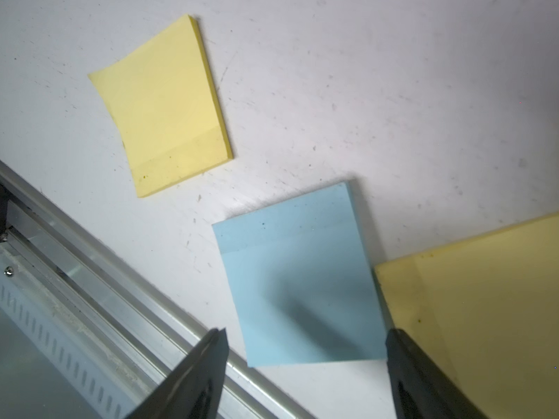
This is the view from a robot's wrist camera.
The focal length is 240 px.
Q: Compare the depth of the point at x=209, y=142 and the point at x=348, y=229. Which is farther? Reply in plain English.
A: Between the point at x=209, y=142 and the point at x=348, y=229, the more distant from the lens is the point at x=209, y=142.
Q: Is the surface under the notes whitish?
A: Yes, it is.
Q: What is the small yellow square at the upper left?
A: It is a pad of sticky notes.
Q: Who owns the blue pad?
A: Can't tell from the photo.
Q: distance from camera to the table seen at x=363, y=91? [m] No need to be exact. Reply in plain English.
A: The z-distance from the camera to the table seen at x=363, y=91 is 0.10m.
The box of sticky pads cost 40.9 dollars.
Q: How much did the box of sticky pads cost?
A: 40.9 dollars
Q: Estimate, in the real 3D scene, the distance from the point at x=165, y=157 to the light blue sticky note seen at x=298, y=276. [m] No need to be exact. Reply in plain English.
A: The estimated distance from the light blue sticky note seen at x=298, y=276 to the point at x=165, y=157 is 0.11m.
